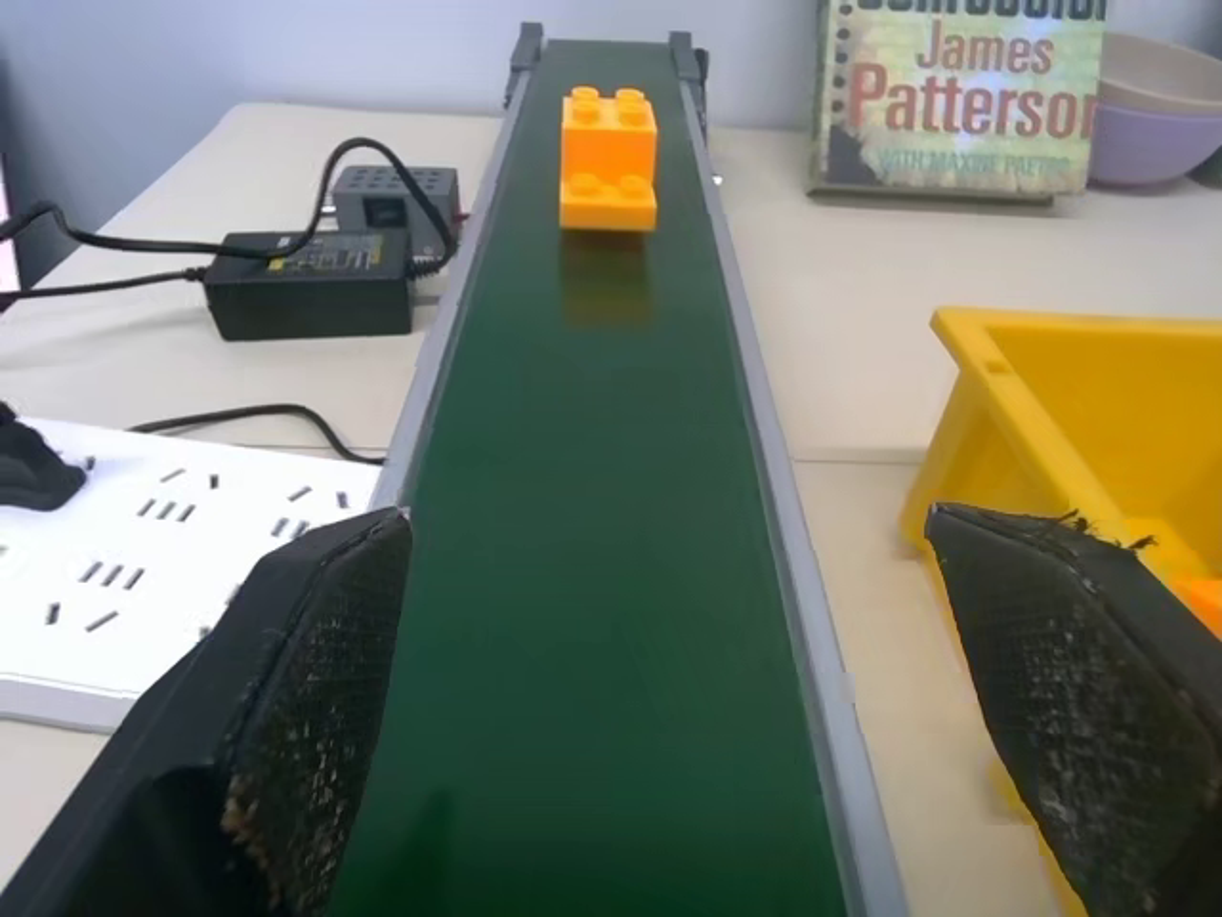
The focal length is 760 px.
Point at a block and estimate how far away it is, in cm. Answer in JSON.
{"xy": [608, 161], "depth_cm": 27.4}
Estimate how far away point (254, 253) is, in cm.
34.0
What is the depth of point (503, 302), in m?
0.247
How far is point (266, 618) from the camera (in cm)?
6.6
